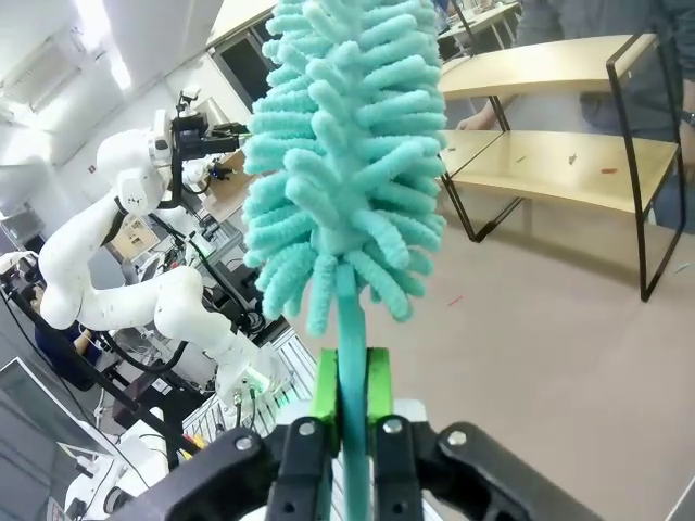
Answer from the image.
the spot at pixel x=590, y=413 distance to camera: 42.1 cm
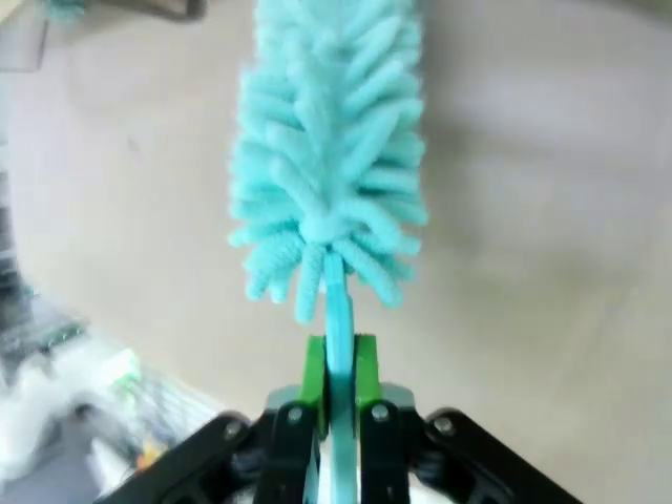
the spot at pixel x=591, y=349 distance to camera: 22.4 cm
